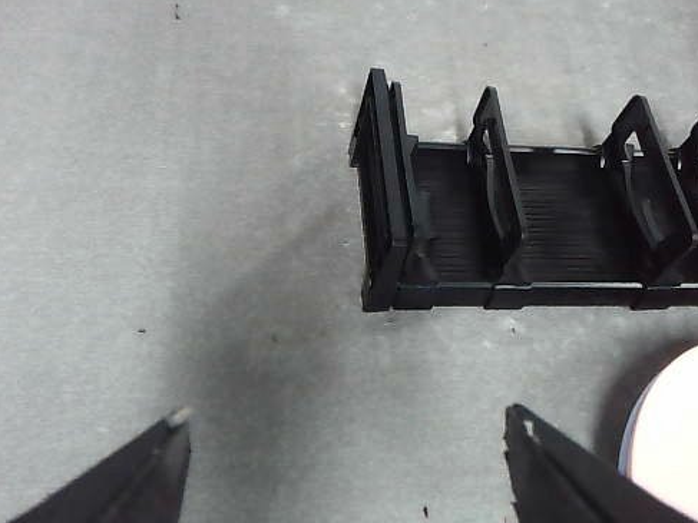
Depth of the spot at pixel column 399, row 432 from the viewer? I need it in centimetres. 35.6 centimetres.
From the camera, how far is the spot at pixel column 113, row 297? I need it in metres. 0.368 metres.
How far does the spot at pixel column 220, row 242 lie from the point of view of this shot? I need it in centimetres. 39.5 centimetres.
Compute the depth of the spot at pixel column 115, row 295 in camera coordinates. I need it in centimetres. 36.9 centimetres.
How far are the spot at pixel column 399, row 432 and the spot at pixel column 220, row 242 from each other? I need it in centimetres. 15.4 centimetres.
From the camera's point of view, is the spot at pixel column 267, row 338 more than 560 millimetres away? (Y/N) N.
